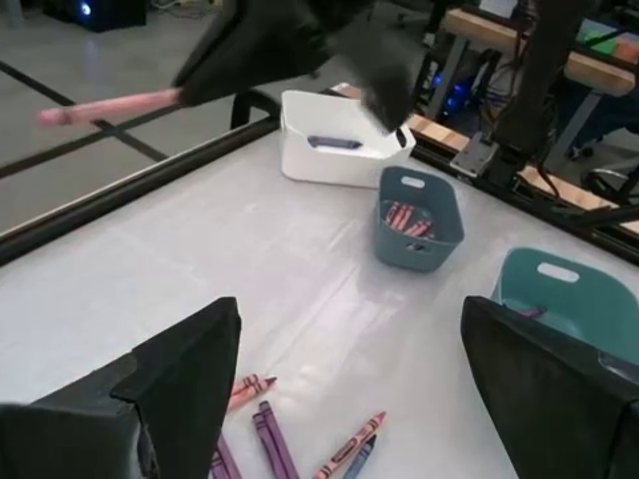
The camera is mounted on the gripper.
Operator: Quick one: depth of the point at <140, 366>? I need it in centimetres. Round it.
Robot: 7 cm
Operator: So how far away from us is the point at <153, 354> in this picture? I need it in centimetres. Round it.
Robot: 7 cm
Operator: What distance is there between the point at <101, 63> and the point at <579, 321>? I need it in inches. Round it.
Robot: 104 in
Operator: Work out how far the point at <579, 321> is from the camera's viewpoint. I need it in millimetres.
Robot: 544 mm
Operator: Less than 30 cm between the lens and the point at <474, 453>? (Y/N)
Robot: N
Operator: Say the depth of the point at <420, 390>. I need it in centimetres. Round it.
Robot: 43 cm
